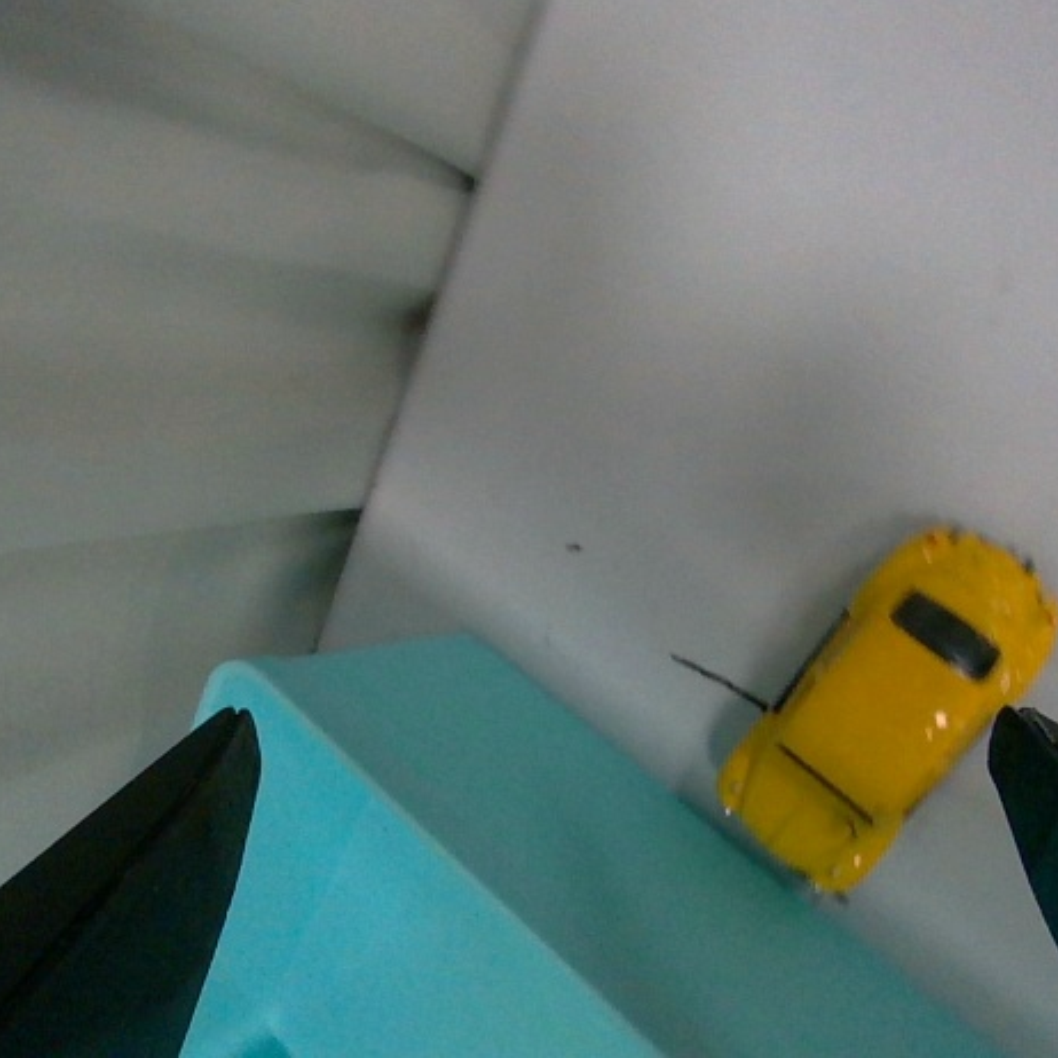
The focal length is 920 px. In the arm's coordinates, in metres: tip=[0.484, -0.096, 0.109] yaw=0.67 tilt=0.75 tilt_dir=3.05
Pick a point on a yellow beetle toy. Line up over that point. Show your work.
Yellow beetle toy: pixel (891, 704)
Going straight down, the gripper lands at: (891, 599)
Gap right in the image: about 0.004 m
Gap up in the image: about -0.024 m
Image right, in the arm's axes = (cos(yaw), sin(yaw)) = (cos(0.67), sin(0.67)) = (0.784, 0.621)
Image up, in the arm's axes = (-sin(yaw), cos(yaw)) = (-0.621, 0.784)
Move = gap right * image right + gap up * image up = 0.004 * (0.784, 0.621) + (-0.024) * (-0.621, 0.784) = (0.018, -0.016) m
New position = tip + move = (0.484, -0.096) + (0.018, -0.016) = (0.502, -0.112) m
Length of the move = sqrt(0.018^2 + (-0.016)^2) = 0.024 m
Already lined up (within 0.02 m)? 0.024 >= 0.02, so no
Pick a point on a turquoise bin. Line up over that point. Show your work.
Turquoise bin: pixel (484, 875)
Going straight down, the gripper lands at: (891, 599)
Gap right in the image: about -0.071 m
Gap up in the image: about -0.064 m
Image right, in the arm's axes = (cos(yaw), sin(yaw)) = (cos(0.67), sin(0.67)) = (0.784, 0.621)
Image up, in the arm's axes = (-sin(yaw), cos(yaw)) = (-0.621, 0.784)
Move = gap right * image right + gap up * image up = -0.071 * (0.784, 0.621) + (-0.064) * (-0.621, 0.784) = (-0.016, -0.094) m
New position = tip + move = (0.484, -0.096) + (-0.016, -0.094) = (0.468, -0.190) m
Length of the move = sqrt((-0.016)^2 + (-0.094)^2) = 0.095 m
Already lined up (within 0.02 m)? 0.095 >= 0.02, so no
